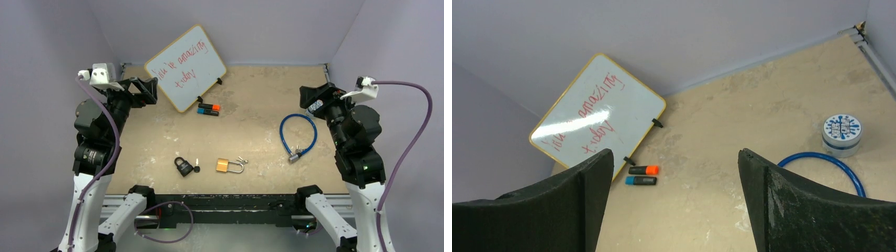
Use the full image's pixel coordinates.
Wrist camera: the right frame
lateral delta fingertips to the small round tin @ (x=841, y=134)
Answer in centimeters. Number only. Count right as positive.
+30.8

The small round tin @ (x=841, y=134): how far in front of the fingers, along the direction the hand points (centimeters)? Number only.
17.3

